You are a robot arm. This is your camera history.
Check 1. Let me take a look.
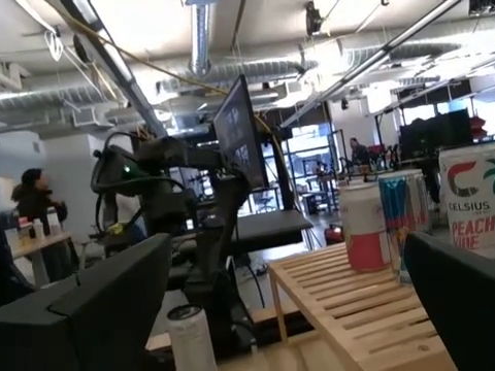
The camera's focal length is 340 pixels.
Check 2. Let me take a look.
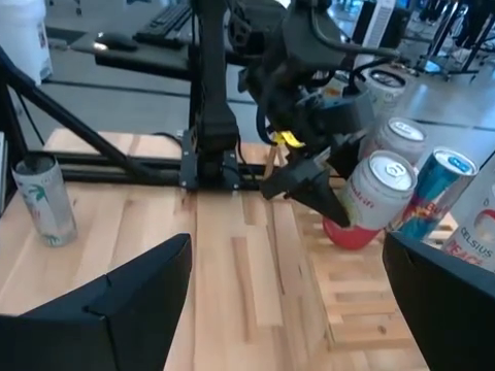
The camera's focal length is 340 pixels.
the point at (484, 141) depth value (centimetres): 301.3
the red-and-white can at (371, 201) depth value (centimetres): 34.5
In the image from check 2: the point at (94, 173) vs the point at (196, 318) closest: point at (196, 318)
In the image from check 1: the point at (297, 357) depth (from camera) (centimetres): 58.8
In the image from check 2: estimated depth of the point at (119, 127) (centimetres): 231.0
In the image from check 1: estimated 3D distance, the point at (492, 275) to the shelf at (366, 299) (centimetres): 34.3
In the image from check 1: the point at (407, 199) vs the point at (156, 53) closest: point at (407, 199)
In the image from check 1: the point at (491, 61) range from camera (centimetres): 493.2
